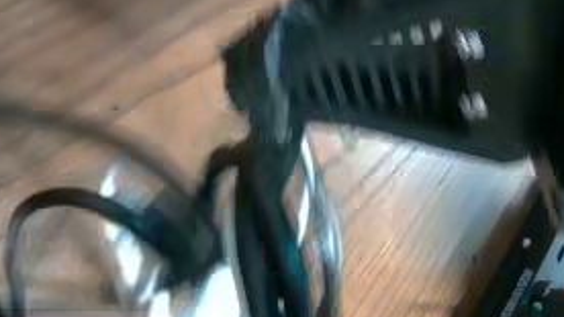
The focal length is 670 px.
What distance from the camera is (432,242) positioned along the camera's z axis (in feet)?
1.175

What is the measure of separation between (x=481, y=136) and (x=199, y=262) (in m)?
0.119

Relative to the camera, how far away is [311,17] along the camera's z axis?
0.530 ft

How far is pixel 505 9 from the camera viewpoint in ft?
0.447

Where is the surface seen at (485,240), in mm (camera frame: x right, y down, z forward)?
(125, 50, 401)

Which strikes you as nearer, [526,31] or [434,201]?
[526,31]

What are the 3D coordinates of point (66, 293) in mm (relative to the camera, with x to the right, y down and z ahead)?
(-66, 42, 203)

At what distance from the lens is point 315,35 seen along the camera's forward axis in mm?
159

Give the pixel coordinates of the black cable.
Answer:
(15, 246)

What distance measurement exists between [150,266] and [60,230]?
35mm

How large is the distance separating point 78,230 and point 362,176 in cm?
14.8

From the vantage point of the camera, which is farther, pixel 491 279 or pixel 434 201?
pixel 491 279

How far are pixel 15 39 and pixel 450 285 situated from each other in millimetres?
266

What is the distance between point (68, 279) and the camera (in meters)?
0.204

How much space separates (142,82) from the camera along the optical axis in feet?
0.747

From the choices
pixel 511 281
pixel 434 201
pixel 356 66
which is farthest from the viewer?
pixel 511 281

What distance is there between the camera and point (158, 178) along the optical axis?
0.755ft

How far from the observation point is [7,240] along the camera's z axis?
191 mm
